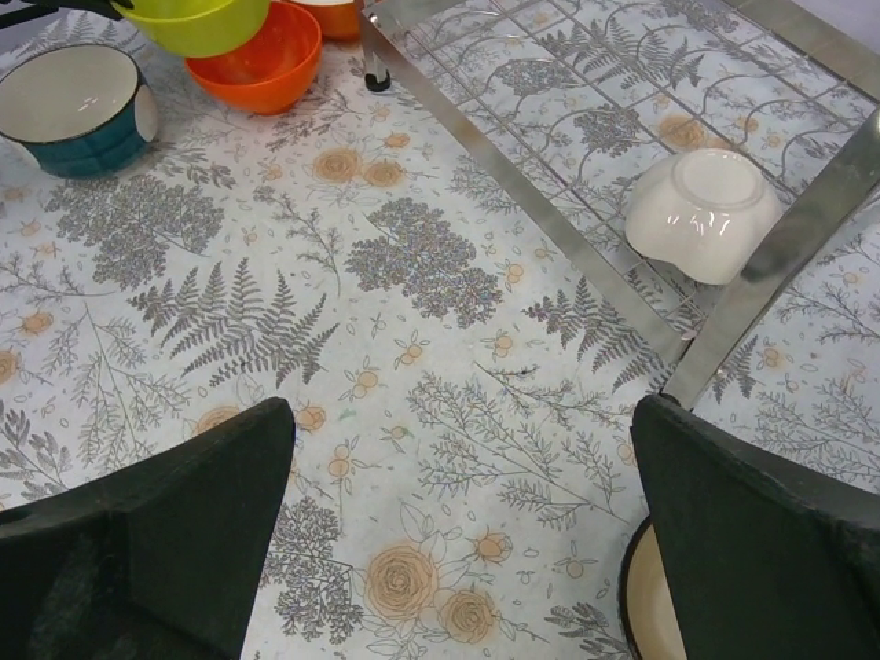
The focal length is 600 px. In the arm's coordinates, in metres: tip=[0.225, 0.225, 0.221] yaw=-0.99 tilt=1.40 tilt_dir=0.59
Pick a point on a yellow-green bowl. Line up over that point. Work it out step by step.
Yellow-green bowl: pixel (202, 28)
Going straight down, the gripper lands at: (482, 562)
Gap right in the picture ≈ -0.182 m
Gap up in the picture ≈ 0.324 m
Picture right, in the arm's axes = (cos(yaw), sin(yaw)) = (cos(-0.99), sin(-0.99)) = (0.549, -0.836)
Picture up, in the arm's axes = (-sin(yaw), cos(yaw)) = (0.836, 0.549)
Move = gap right × picture right + gap up × picture up = -0.182 × (0.549, -0.836) + 0.324 × (0.836, 0.549) = (0.171, 0.330) m
New position = tip + move = (0.225, 0.225) + (0.171, 0.330) = (0.396, 0.555) m
Distance to move = √(0.171² + 0.330²) = 0.372 m
Lined up before moving (within 0.02 m)? 0.372 ≥ 0.02, so no
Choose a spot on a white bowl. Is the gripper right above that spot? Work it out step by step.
White bowl: pixel (704, 202)
Going straight down, the gripper lands at: (482, 562)
Gap right in the picture ≈ 0.135 m
Gap up in the picture ≈ 0.182 m
Picture right, in the arm's axes = (cos(yaw), sin(yaw)) = (cos(-0.99), sin(-0.99)) = (0.549, -0.836)
Picture up, in the arm's axes = (-sin(yaw), cos(yaw)) = (0.836, 0.549)
Move = gap right × picture right + gap up × picture up = 0.135 × (0.549, -0.836) + 0.182 × (0.836, 0.549) = (0.226, -0.013) m
New position = tip + move = (0.225, 0.225) + (0.226, -0.013) = (0.451, 0.212) m
Distance to move = √(0.226² + (-0.013)²) = 0.226 m
Lined up (within 0.02 m)? 0.226 ≥ 0.02, so no
